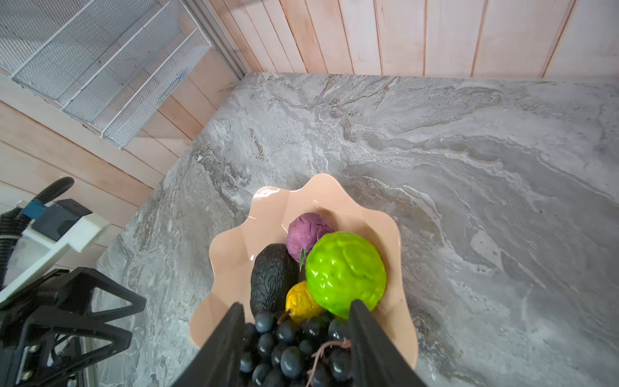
If the bumpy green fruit near (345, 268) were moved to the opposite side of the gripper, would it then be to the right of the gripper from the camera's view? Answer in JSON. -> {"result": "no"}
Sweeping left in the camera image, does the gripper travel toward or away from the bumpy green fruit near (345, 268)? Answer in JSON. -> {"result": "away from"}
